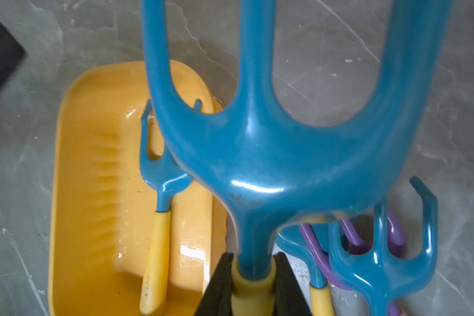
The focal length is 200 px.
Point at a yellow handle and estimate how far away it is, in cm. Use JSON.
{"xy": [154, 286], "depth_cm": 20.5}
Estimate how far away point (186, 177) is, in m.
0.212
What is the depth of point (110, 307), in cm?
21.4
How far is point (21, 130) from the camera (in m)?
0.305
